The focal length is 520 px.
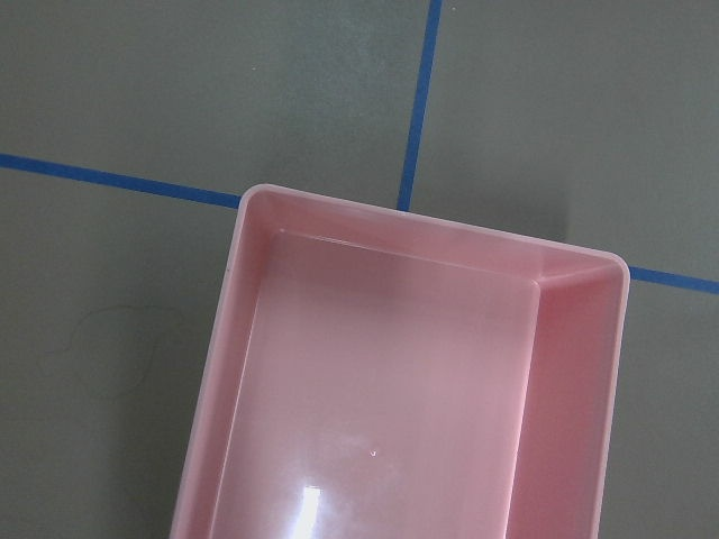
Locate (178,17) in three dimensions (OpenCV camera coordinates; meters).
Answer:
(-0.147, -0.201, 0.416)

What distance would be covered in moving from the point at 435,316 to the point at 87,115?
12.38 inches

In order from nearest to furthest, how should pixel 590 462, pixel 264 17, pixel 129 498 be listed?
pixel 590 462
pixel 129 498
pixel 264 17

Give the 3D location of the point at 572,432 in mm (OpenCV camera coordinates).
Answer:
(142, 111, 349)

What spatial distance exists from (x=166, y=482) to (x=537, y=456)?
0.276 meters

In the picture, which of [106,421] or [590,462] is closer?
[590,462]

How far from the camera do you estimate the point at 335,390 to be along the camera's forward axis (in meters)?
0.402

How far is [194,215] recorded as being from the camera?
40.4 cm

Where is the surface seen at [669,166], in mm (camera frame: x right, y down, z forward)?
(266, -87, 447)

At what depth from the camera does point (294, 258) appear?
40.7cm

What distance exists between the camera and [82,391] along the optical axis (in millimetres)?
386

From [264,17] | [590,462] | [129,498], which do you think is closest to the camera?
[590,462]

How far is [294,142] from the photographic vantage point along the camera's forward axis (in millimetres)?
417

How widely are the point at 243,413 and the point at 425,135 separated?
0.867ft

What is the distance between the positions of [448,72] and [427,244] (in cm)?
16.2

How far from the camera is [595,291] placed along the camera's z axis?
0.351 metres

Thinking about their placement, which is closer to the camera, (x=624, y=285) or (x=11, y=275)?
(x=624, y=285)

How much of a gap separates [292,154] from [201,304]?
0.454ft

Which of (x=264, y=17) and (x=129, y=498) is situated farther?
(x=264, y=17)

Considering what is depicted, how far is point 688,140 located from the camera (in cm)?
45.1

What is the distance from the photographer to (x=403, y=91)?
16.91 inches

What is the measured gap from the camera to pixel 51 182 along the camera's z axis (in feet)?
1.300

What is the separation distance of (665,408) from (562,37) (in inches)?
12.81
